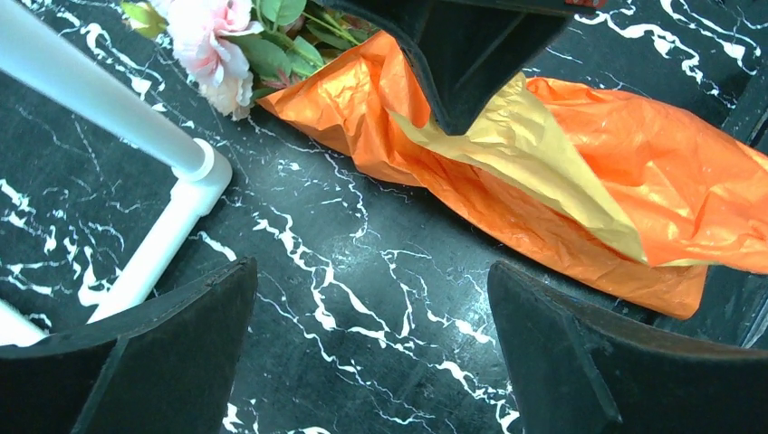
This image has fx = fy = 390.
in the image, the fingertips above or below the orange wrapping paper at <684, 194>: below
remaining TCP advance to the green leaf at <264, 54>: 188 mm
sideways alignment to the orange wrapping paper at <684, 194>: 201 mm to the right
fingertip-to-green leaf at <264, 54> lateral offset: 78 mm to the left
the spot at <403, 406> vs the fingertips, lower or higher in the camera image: lower
